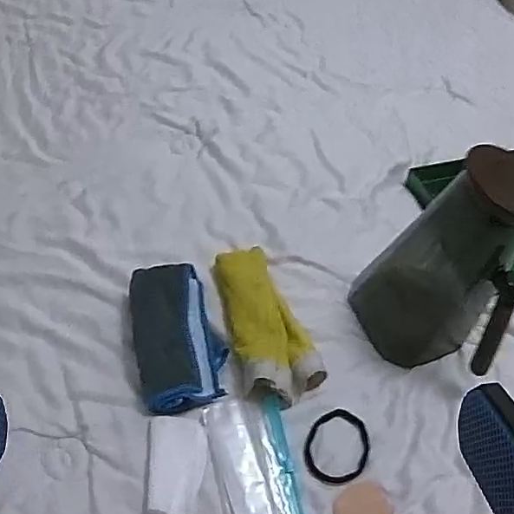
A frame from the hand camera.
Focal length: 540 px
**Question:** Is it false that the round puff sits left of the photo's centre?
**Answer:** Yes

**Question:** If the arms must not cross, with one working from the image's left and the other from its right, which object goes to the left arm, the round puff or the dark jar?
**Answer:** The round puff

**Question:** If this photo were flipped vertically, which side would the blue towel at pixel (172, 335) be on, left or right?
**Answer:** Left

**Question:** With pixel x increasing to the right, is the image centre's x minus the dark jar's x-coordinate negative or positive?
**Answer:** Negative

